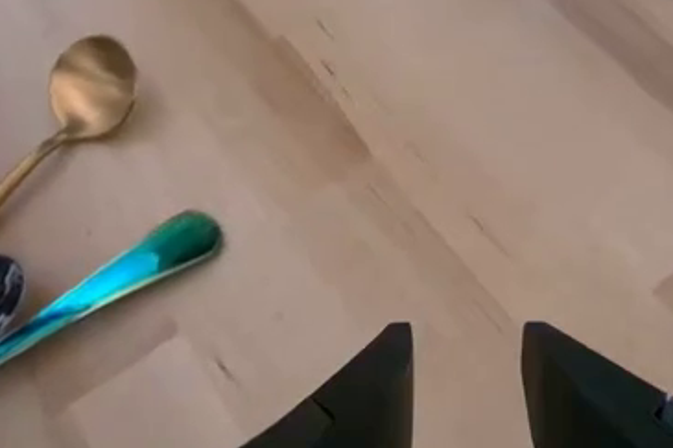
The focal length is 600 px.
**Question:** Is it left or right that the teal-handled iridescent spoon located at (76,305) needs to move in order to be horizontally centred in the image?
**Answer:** Right

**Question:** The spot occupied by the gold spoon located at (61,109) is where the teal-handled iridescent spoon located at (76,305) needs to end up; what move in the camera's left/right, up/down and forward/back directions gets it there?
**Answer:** Left 1.0 inches, up 2.8 inches, forward 1.4 inches

